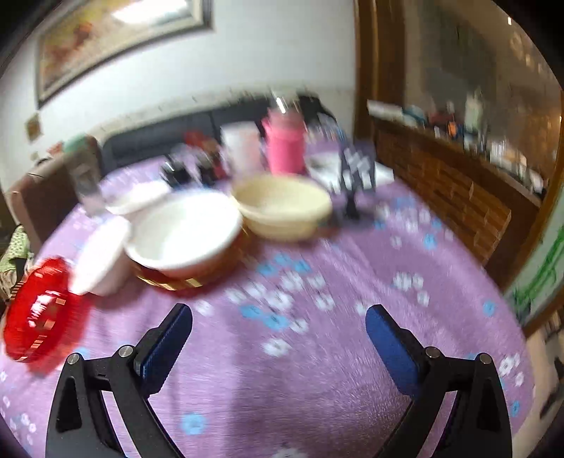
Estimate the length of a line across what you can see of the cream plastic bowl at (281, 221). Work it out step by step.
Actual size ≈ 12.9 cm
Edge pixels: (238, 206), (331, 211)
Apparent size = √((331 − 238)² + (211 − 206)²) = 93 px
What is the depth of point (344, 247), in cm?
30.7
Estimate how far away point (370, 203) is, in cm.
39.2
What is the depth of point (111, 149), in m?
1.18
